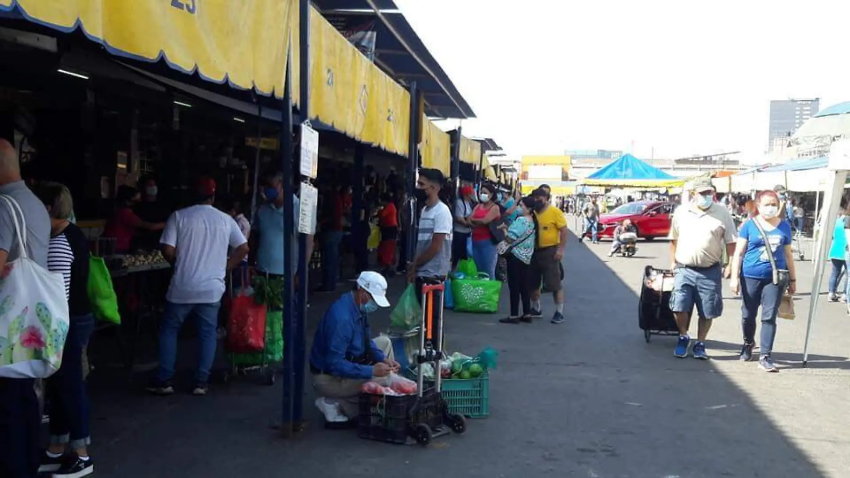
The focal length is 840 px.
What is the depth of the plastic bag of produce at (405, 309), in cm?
700.4
